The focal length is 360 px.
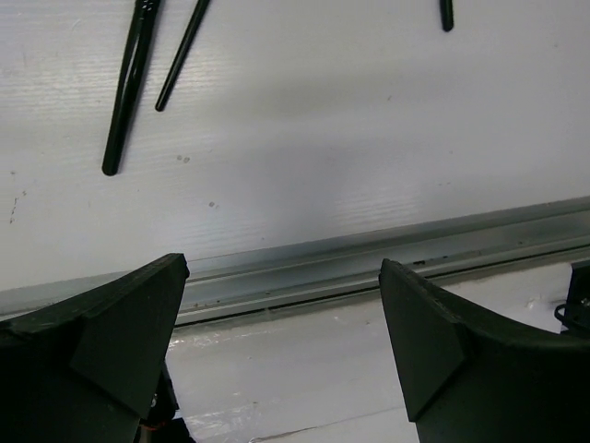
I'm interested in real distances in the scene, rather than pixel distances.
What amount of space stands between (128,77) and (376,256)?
24.8cm

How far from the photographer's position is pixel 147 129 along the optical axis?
0.259 m

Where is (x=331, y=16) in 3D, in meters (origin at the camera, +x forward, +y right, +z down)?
(0.254, 0.026, -0.147)

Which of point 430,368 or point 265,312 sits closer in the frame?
point 430,368

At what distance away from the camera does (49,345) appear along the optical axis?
2.71 inches

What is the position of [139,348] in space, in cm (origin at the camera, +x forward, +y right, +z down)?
(10.8, -4.7, 3.7)

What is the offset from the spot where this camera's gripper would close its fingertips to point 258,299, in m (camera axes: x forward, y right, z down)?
(0.188, -0.028, 0.053)

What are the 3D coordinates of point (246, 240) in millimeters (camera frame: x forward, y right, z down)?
(300, -40, 13)

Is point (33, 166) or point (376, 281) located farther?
point (376, 281)

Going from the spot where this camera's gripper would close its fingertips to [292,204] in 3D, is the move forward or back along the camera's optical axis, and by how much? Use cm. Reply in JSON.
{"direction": "forward", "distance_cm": 14.7}

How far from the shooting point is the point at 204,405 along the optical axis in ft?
1.123

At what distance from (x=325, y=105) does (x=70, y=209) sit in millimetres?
207

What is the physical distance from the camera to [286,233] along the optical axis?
0.304m

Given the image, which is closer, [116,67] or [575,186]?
[116,67]

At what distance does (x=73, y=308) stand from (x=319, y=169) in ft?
0.739

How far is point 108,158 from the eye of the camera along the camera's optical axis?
0.253 meters

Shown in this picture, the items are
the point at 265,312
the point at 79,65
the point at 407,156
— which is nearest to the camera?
the point at 79,65

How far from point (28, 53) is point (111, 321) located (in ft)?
0.757

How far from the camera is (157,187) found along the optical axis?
27.4 cm

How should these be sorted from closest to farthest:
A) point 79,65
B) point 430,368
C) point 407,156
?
point 430,368, point 79,65, point 407,156

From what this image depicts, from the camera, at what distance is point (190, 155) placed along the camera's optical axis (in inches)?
10.61

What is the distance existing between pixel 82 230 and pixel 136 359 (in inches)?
8.13

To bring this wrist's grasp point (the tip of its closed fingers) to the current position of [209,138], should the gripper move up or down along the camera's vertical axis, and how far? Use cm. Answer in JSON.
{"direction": "up", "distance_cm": 8.0}

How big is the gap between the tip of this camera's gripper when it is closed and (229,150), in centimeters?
15.0

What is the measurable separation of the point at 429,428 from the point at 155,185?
241 mm

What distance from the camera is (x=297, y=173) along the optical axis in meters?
0.288

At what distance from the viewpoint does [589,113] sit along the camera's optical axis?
0.315 metres
